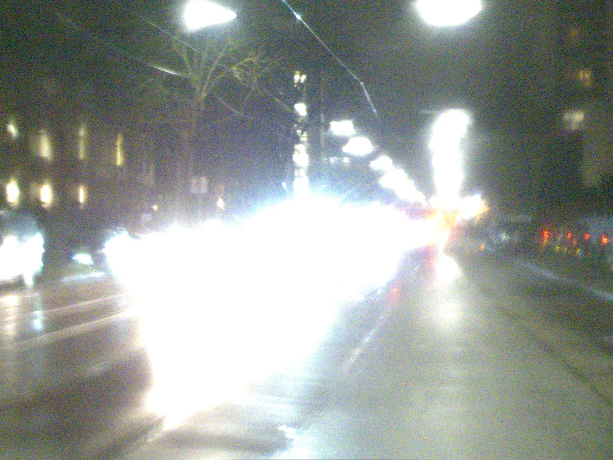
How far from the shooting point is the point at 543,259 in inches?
2322

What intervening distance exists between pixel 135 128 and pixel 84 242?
7.98 m

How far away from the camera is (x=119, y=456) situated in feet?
27.4

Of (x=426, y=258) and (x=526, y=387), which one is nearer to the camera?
(x=526, y=387)

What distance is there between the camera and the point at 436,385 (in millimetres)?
12499

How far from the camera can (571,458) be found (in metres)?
8.82

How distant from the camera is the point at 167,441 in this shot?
8954 mm

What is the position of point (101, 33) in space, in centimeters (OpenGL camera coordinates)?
(-604, 573, -3867)

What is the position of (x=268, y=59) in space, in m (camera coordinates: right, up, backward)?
(-1.53, 6.85, -52.99)

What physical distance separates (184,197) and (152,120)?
9056mm

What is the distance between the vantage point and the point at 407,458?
8682 millimetres

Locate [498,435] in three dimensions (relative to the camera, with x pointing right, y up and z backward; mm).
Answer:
(1424, -1514, -9735)

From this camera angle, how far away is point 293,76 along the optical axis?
5274 centimetres

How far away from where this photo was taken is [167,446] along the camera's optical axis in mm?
8752

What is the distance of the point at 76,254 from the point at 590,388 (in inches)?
1183

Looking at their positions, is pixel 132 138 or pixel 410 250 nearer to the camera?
pixel 132 138

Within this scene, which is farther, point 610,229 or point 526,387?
point 610,229

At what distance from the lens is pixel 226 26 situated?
186 ft

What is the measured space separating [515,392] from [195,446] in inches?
163

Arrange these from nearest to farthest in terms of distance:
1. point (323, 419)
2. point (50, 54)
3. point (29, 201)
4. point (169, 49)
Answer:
point (323, 419) → point (50, 54) → point (169, 49) → point (29, 201)

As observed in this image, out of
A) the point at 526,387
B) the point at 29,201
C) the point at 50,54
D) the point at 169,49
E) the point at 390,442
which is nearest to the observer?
the point at 390,442

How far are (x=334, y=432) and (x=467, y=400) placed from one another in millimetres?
2160

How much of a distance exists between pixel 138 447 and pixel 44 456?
61 centimetres
